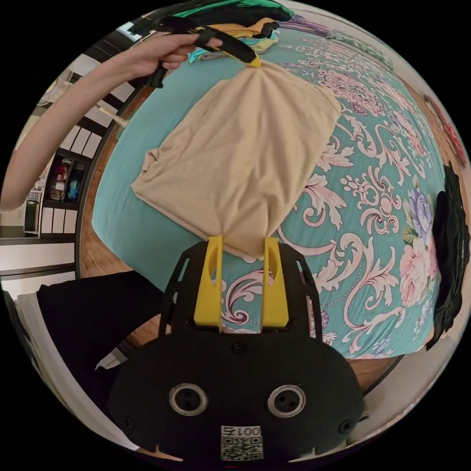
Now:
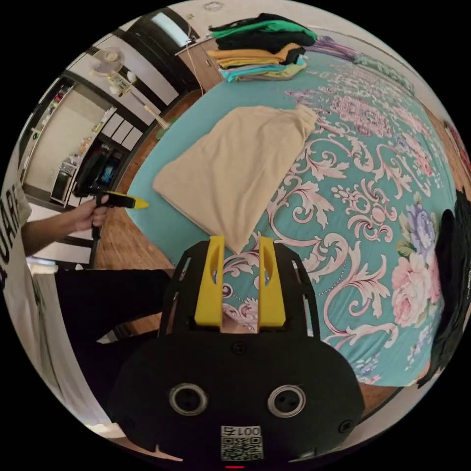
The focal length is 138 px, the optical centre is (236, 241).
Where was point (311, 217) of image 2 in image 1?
[324, 218]
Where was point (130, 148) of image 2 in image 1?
[92, 156]
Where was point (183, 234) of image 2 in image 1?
[171, 259]
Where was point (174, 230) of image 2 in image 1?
[159, 255]
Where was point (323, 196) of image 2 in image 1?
[333, 190]
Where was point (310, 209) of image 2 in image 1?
[322, 208]
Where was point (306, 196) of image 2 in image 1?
[315, 193]
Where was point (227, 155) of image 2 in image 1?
[207, 147]
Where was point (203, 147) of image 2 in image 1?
[173, 141]
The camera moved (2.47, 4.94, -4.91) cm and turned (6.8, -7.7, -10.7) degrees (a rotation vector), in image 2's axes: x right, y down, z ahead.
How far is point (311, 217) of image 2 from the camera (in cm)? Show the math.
Match in image 1: (324, 218)
Lens distortion: too large to triangulate
Depth: about 19.6 cm
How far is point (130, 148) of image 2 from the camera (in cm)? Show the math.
Match in image 1: (92, 156)
Lens distortion: too large to triangulate
Depth: about 139.1 cm
